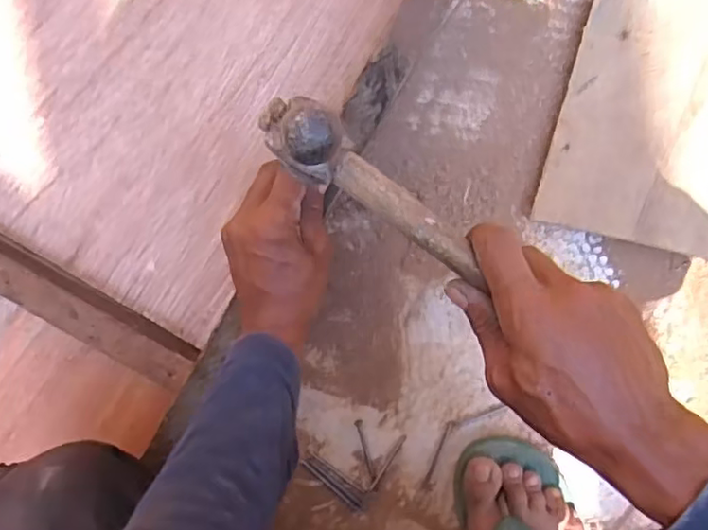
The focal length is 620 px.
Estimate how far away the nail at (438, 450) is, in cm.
56.2
